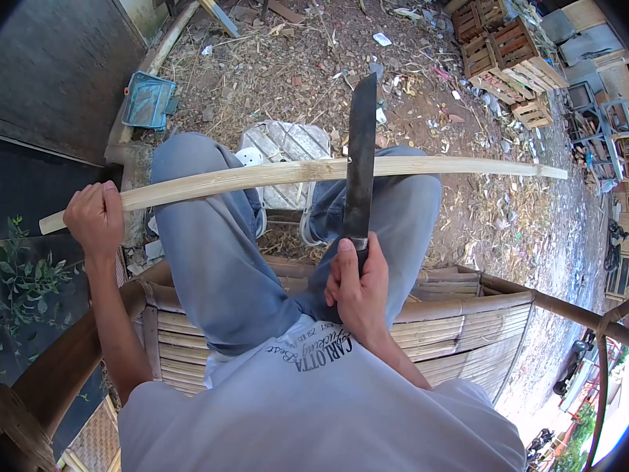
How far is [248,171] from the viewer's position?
234mm

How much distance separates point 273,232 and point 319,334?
845 mm

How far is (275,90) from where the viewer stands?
1.09 metres

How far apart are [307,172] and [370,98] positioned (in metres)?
0.11

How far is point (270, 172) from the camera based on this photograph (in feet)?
0.78

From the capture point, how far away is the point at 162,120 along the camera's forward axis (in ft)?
3.19

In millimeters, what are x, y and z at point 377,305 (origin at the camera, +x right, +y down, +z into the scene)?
(68, 75, 249)

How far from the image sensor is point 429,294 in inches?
41.06

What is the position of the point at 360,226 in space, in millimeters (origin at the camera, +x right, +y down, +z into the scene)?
(51, -10, 263)

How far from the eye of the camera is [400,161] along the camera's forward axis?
0.27 metres

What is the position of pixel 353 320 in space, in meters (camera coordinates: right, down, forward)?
(0.043, 0.091, 0.247)

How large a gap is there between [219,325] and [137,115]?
124.6 cm

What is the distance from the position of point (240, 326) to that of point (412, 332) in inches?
19.57

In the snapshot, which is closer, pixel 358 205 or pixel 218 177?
pixel 218 177

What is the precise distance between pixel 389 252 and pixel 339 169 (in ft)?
0.43

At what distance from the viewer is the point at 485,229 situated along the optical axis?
54.89 inches

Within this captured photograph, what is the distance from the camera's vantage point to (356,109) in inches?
9.21

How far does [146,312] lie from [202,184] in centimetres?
40.8

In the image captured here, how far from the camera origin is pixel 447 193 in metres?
1.33
